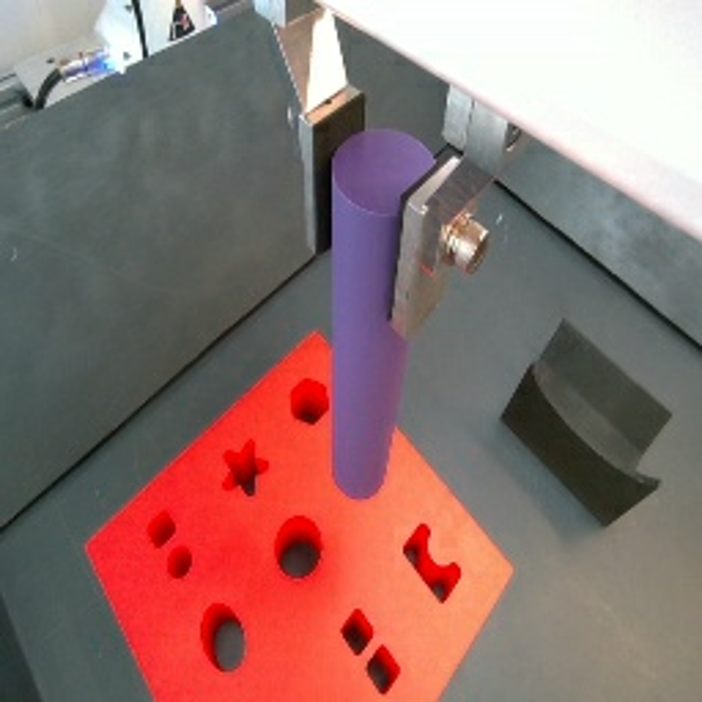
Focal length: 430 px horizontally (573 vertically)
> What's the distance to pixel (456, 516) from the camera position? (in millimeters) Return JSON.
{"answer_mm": 340}
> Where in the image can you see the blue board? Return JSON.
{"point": null}
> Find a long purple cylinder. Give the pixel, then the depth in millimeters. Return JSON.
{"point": [363, 330], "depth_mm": 160}
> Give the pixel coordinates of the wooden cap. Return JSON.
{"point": null}
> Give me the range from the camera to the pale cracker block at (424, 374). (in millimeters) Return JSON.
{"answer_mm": null}
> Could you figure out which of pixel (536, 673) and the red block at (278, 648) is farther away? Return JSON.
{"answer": "pixel (536, 673)"}
